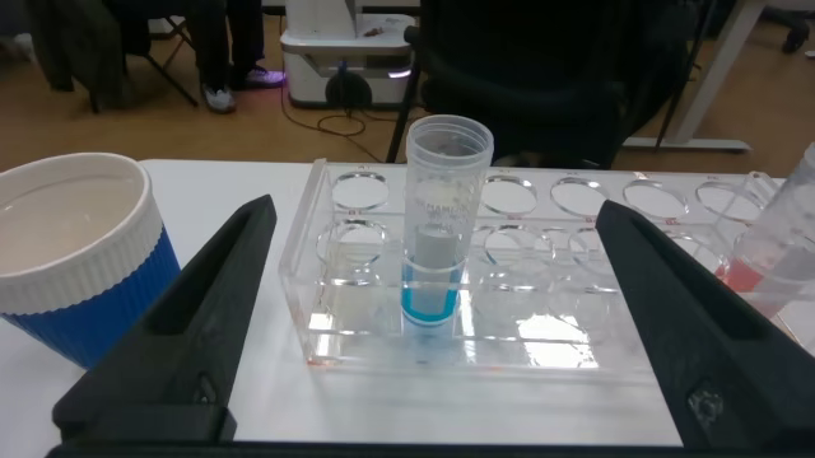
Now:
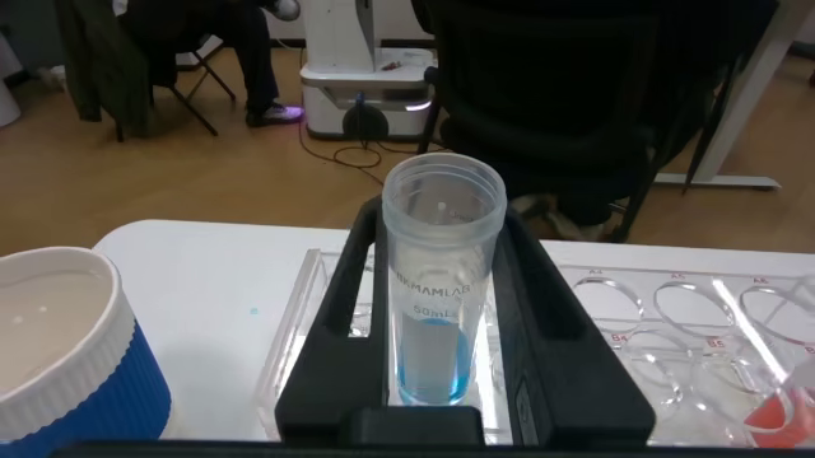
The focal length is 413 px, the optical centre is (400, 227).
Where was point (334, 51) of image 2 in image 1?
[315, 17]
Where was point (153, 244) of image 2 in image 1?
[154, 183]
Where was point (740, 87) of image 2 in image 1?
[716, 50]
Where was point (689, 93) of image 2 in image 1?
[665, 51]
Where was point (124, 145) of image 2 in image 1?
[99, 117]
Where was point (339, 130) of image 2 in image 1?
[322, 98]
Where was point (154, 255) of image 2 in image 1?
[156, 192]
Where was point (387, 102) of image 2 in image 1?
[370, 69]
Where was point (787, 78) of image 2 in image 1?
[760, 44]
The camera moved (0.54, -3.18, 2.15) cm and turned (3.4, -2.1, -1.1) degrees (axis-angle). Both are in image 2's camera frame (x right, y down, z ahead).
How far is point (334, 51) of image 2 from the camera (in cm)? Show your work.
Match in image 1: (315, 17)
Lens distortion: small
With the camera's turn undone = (315, 17) rotated by (-3.4, 2.1, 1.1) degrees = (336, 47)
Parallax in y = 47 − 51 = -4 px, too small to triangulate
Depth ≈ 168.7 cm
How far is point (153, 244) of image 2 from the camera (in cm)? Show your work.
Match in image 1: (154, 183)
Lens distortion: small
With the camera's turn undone = (154, 183) rotated by (-3.4, 2.1, 1.1) degrees = (176, 204)
Parallax in y = 204 − 244 = -40 px
Pixels from centre = 204 − 227 = -23 px
Depth = (focal length × move down − pixels from centre × move ahead) / parallax = (413 × (-3.18) − (-23) × 2.15) / (-40) = (-1313.34 − (-49.45)) / (-40) = -1263.89 / (-40) = 31.6 cm
